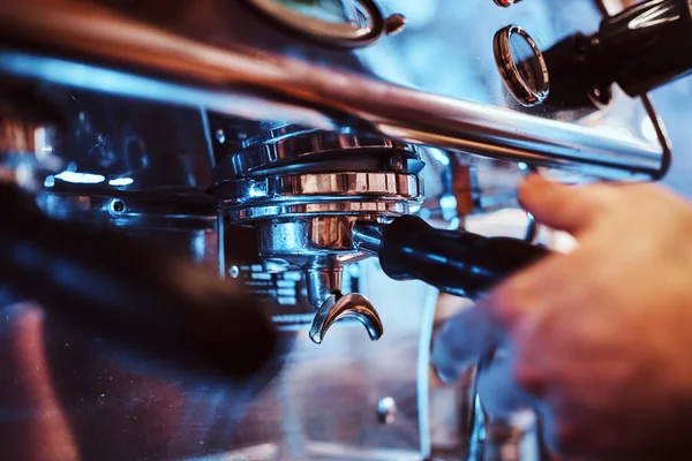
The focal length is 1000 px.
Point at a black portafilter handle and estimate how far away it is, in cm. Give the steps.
Position in the image: (445, 255)
Edges: (355, 241), (544, 255)
Span in pixels = √((544 − 355)² + (255 − 241)²) = 190 px
Actual span ≈ 7.5 cm
Distance = focal length × actual span ÷ span in pixels = 1000 × 7.5 ÷ 190 = 39.5 cm
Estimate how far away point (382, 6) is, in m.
0.411
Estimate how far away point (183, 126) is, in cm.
47.2
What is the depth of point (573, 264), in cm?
35.7
